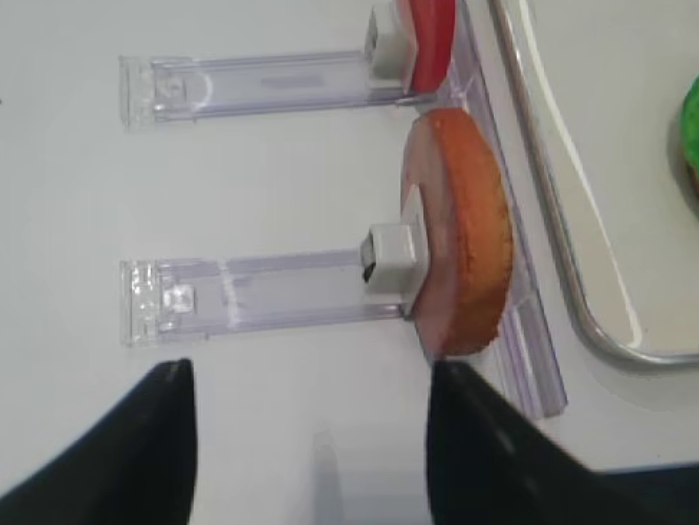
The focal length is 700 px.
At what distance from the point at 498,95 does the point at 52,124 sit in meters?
0.228

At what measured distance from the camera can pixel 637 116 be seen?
0.370 m

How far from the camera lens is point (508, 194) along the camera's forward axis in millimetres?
347

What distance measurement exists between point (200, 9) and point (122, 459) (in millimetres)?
336

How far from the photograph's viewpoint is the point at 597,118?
36.8cm

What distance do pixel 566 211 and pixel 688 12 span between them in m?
0.149

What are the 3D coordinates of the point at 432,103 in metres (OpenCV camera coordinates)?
(0.043, -0.083, 0.365)

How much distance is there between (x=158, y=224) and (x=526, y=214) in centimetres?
17.6

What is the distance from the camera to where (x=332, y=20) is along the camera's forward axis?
1.241ft

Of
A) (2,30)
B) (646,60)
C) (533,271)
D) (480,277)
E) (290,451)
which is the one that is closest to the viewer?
(480,277)

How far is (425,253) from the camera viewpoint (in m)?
0.267

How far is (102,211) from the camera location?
32.6 cm

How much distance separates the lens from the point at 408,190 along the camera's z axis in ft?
0.966

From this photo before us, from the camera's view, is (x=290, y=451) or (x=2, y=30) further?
(x=2, y=30)

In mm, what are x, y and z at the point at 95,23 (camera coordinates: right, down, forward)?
(-136, -128, 365)

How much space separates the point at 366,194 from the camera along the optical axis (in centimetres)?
34.2

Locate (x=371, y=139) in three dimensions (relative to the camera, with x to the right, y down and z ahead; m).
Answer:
(0.011, -0.062, 0.354)

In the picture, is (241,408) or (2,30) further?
(2,30)

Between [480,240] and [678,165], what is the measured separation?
181mm

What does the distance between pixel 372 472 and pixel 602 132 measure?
20.6cm

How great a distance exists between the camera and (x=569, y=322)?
327mm

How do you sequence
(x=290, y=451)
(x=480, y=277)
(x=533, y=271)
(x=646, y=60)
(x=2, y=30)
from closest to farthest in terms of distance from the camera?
(x=480, y=277) < (x=290, y=451) < (x=533, y=271) < (x=2, y=30) < (x=646, y=60)

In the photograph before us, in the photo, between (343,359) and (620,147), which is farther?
(620,147)
